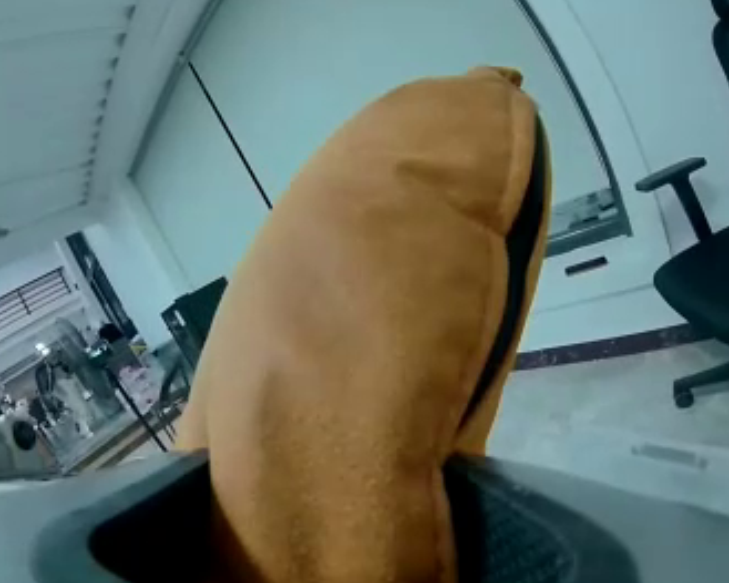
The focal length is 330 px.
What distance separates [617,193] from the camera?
1.100m

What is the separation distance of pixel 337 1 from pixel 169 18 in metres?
1.125

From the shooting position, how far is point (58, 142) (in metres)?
2.105

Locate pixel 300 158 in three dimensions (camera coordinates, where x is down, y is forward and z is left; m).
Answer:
(-0.741, 1.772, 0.346)

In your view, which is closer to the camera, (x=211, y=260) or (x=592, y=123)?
(x=592, y=123)

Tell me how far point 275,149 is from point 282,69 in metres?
0.451

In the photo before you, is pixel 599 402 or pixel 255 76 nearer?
pixel 599 402

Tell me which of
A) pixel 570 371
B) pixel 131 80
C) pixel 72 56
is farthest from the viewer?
pixel 131 80

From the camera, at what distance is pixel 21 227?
8.769ft

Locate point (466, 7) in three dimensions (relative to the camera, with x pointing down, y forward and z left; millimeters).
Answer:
(-1057, 1038, -410)

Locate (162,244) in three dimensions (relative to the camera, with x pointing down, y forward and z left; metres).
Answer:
(-0.492, 3.095, 2.075)

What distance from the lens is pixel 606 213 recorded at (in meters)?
1.241

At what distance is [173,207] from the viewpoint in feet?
9.004

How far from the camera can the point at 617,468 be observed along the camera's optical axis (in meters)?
0.777

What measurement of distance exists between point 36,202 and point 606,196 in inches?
183.80

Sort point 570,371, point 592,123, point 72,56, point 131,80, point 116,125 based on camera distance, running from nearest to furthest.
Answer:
point 592,123 → point 570,371 → point 72,56 → point 131,80 → point 116,125

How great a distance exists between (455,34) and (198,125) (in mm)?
1824

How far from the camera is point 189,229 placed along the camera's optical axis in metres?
2.757

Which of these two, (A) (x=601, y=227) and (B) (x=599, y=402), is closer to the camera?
(B) (x=599, y=402)

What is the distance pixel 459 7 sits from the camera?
1049 mm

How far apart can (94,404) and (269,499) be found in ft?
15.895

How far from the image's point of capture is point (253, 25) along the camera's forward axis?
1.488 meters

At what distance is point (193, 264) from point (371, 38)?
2.566m
